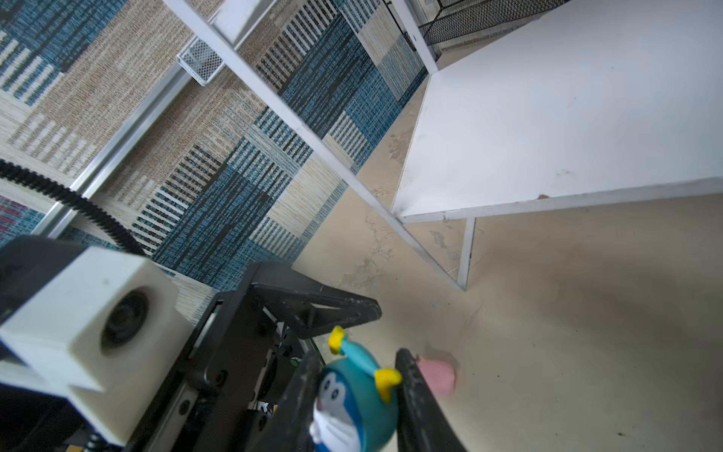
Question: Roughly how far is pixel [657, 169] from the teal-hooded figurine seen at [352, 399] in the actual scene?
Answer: Approximately 0.171 meters

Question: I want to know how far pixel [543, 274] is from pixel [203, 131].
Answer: Approximately 0.627 meters

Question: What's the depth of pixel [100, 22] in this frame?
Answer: Approximately 0.418 meters

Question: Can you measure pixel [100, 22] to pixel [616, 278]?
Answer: Approximately 0.775 meters

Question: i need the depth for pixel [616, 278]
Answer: Approximately 0.236 meters

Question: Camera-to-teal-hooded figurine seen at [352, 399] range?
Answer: Approximately 0.076 meters

